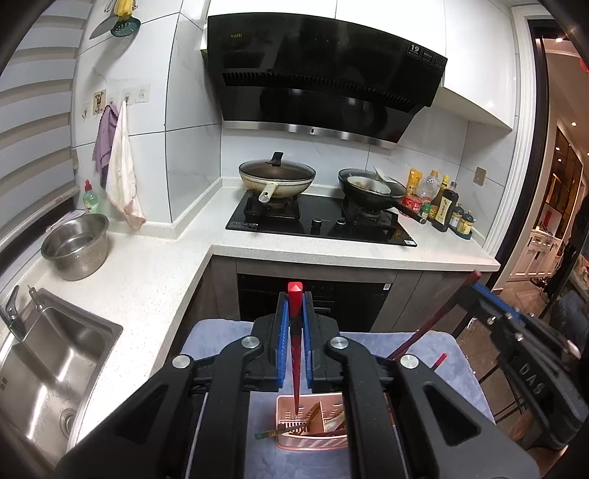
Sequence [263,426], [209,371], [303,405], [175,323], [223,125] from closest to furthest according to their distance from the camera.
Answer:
[209,371], [303,405], [263,426], [175,323], [223,125]

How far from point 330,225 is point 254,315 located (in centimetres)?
48.3

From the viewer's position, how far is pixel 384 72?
0.629 m

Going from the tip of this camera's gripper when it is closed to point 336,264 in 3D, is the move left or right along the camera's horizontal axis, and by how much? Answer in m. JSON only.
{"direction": "right", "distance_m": 0.139}

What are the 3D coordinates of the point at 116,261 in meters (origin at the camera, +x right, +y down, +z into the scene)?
(-0.557, 0.068, 0.545)

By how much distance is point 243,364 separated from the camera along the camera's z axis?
0.221 ft

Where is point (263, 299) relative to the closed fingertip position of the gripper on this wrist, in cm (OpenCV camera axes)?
(-12.4, 19.5, 71.6)

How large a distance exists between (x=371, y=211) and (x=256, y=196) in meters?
0.512

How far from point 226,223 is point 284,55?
0.669m

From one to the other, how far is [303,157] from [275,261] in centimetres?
64.8

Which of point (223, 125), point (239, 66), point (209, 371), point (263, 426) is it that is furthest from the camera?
point (223, 125)

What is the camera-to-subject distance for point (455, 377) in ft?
1.220

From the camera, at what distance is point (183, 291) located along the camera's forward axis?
505 millimetres

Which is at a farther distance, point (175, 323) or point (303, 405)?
point (175, 323)

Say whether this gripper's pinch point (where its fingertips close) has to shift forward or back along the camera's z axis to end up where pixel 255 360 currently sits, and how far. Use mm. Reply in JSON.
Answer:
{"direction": "back", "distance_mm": 58}

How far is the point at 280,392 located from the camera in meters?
0.367

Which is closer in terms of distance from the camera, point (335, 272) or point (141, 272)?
point (141, 272)

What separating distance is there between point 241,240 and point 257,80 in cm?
65.0

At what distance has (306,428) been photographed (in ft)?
0.879

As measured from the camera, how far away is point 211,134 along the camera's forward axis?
915 mm

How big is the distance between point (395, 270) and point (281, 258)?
0.427m

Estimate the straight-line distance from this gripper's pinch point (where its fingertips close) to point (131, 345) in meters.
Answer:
0.435

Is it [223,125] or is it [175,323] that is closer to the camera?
[175,323]

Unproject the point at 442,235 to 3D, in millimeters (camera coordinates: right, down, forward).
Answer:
(753, -20, 985)

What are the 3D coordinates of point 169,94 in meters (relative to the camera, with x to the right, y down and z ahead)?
(-0.365, -0.421, 0.483)

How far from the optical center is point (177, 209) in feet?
2.316

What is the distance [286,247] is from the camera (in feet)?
2.423
